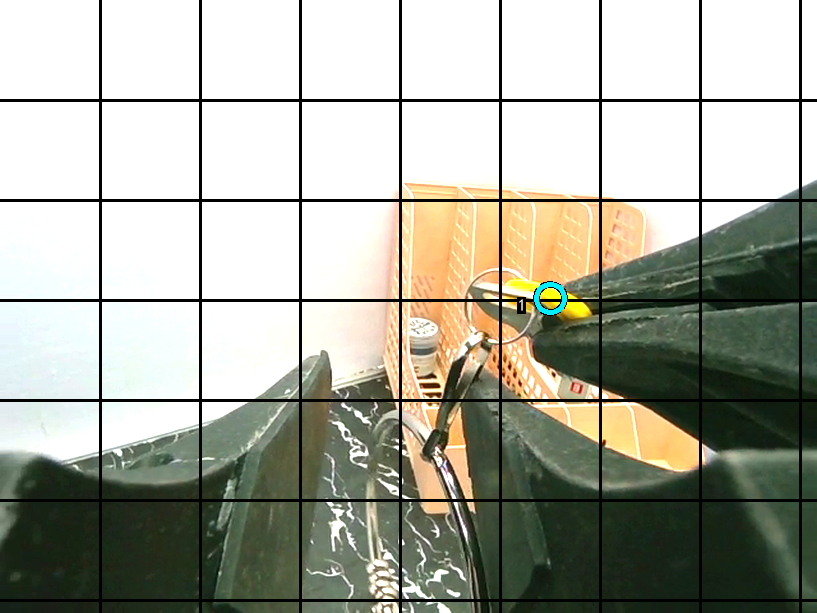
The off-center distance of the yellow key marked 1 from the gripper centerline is 3.5 centimeters right.
